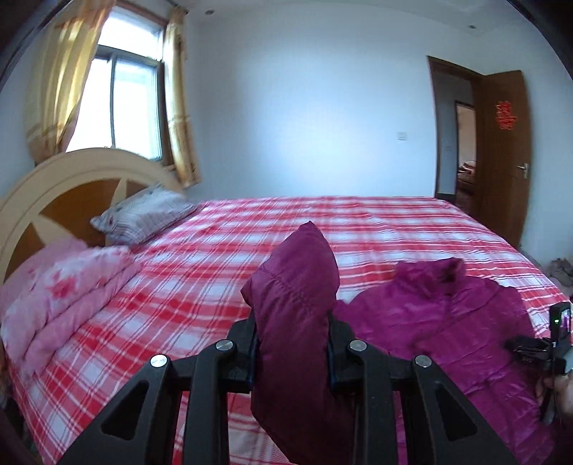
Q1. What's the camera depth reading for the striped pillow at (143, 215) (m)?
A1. 0.89

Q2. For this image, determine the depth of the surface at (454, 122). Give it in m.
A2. 2.64

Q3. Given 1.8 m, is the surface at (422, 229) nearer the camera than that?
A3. Yes

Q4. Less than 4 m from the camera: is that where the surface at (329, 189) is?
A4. Yes

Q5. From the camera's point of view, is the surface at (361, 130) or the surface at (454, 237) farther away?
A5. surface at (361, 130)

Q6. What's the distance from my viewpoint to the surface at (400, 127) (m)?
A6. 1.79

